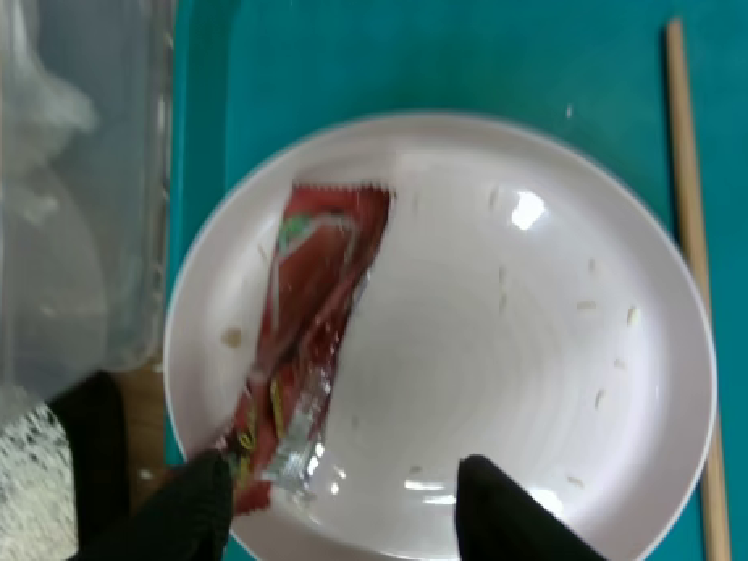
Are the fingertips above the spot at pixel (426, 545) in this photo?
yes

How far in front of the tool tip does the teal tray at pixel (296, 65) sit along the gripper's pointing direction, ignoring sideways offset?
about 13.5 cm

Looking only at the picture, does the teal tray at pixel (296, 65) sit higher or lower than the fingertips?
higher

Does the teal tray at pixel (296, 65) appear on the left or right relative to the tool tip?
left

